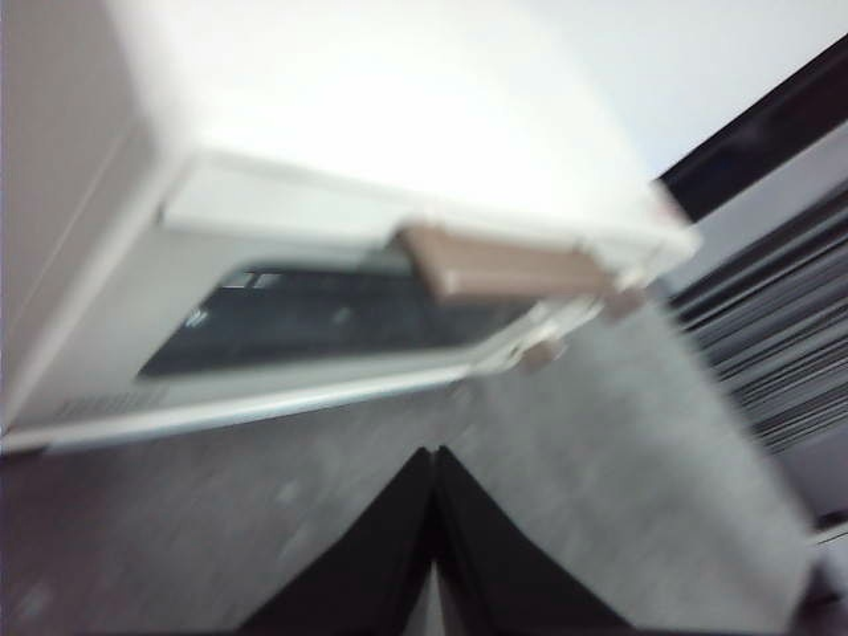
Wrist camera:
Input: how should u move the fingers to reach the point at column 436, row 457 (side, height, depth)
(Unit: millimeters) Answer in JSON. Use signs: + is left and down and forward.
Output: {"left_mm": 1, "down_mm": -6, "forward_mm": -8}
